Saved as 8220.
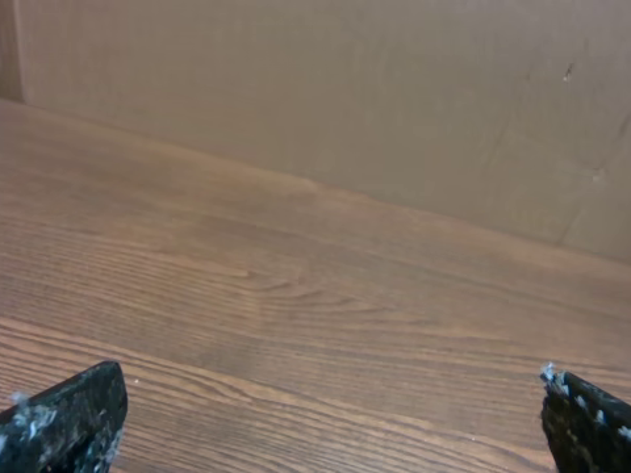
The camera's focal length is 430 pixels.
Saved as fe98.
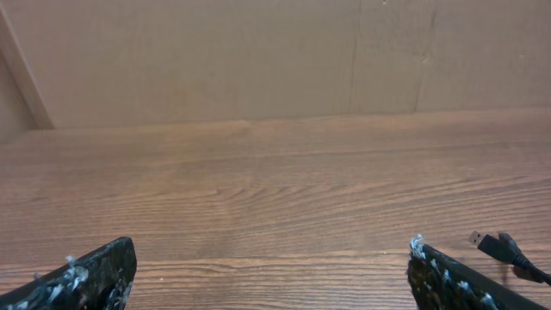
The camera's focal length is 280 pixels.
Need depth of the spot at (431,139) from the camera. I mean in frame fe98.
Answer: ~50.6 centimeters
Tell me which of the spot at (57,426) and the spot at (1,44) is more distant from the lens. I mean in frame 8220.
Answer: The spot at (1,44)
